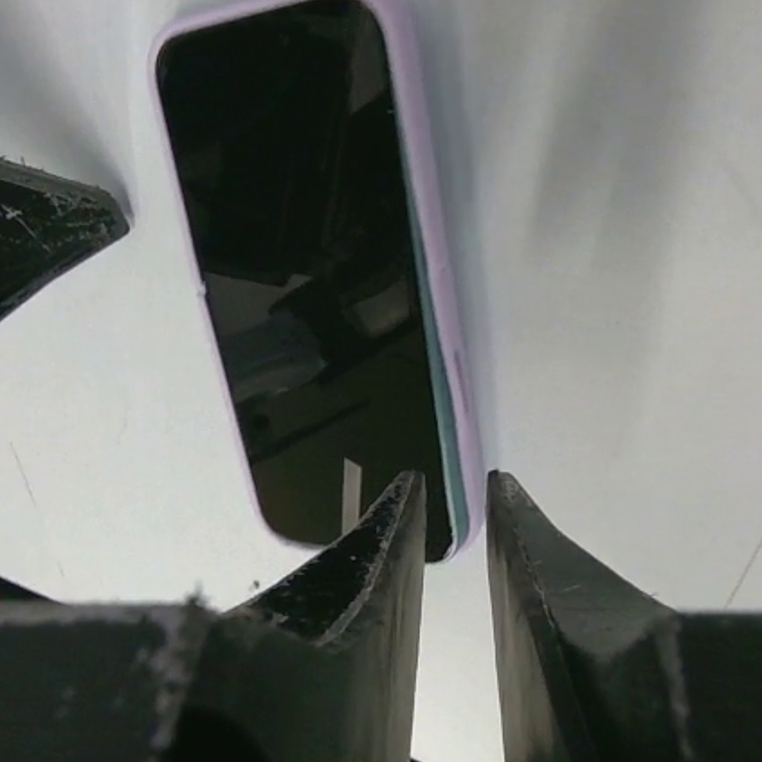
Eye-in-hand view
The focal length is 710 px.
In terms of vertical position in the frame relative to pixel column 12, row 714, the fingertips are further up.
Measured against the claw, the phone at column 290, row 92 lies left.
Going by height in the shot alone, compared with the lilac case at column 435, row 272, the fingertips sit lower.
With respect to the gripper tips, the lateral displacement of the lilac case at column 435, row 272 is 0.4 centimetres to the left.
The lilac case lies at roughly 18.3 centimetres from the camera.
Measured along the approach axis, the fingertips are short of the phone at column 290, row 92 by 8.8 centimetres.
